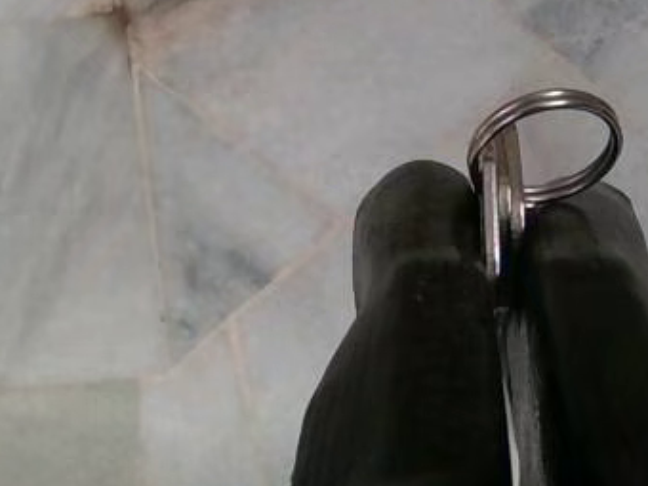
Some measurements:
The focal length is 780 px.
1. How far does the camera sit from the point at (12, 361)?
~76.5 centimetres.
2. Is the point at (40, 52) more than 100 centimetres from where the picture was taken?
Nope.
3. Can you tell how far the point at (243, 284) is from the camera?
~70.9 centimetres.
